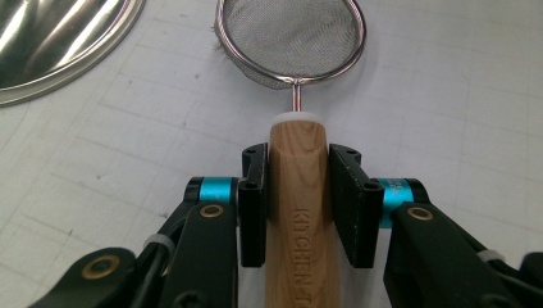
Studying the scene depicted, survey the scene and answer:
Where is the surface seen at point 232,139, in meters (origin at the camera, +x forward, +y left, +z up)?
(0.126, 0.018, 0.007)

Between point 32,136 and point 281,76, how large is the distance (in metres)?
0.13

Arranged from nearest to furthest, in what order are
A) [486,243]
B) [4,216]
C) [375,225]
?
[375,225]
[486,243]
[4,216]

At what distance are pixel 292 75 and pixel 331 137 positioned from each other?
0.03 m

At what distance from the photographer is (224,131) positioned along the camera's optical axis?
0.13m

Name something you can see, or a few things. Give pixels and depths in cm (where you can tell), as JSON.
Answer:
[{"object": "wooden handle", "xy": [297, 173], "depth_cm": 8.4}, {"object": "mesh bowl", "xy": [291, 39]}]

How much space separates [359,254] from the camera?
0.07 metres

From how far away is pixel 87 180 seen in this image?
0.407 ft

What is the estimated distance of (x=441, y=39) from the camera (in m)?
0.14

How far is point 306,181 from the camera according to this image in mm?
84

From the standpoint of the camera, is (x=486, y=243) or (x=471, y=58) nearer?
(x=486, y=243)

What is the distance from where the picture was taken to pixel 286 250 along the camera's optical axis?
0.254 ft

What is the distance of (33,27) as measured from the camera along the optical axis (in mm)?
155

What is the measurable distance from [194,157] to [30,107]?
96 mm

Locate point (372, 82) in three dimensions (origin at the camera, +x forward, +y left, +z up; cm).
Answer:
(13.1, -4.7, 3.4)

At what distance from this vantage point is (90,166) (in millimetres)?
126

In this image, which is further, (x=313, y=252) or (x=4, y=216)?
(x=4, y=216)

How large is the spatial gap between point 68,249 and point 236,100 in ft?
0.31
